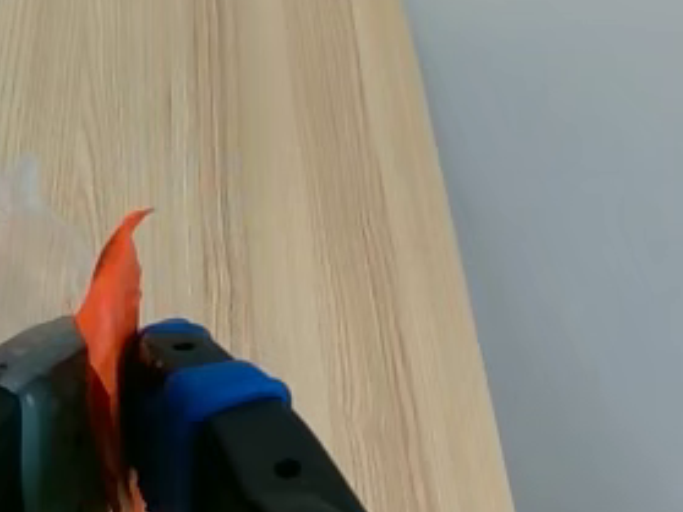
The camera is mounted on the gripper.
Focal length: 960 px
| point 520,307 depth | 1044 millimeters |
| point 380,209 depth | 702 millimeters |
| point 578,253 depth | 990 millimeters |
| point 397,121 depth | 783 millimeters |
| point 671,126 depth | 898 millimeters |
| point 627,62 depth | 887 millimeters |
| direct distance point 627,62–point 520,307 | 279 millimeters |
